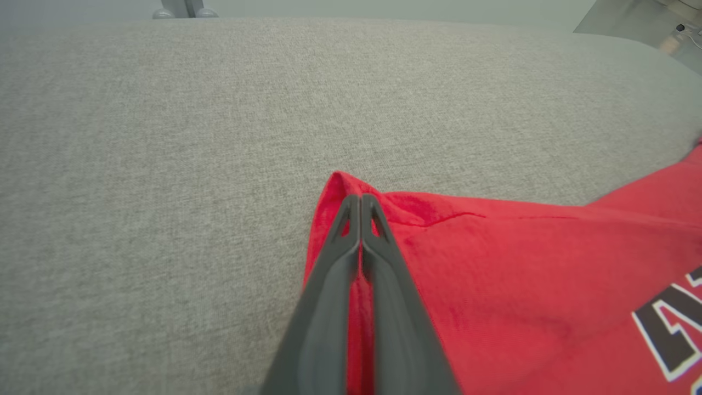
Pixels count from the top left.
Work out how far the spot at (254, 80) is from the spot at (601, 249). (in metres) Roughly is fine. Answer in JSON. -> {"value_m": 0.20}
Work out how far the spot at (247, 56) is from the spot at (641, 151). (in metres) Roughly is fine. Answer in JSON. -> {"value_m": 0.28}
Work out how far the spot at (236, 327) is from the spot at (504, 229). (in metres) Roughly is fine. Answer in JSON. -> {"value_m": 0.11}
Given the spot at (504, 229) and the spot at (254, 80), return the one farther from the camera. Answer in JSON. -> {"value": "spot at (254, 80)"}
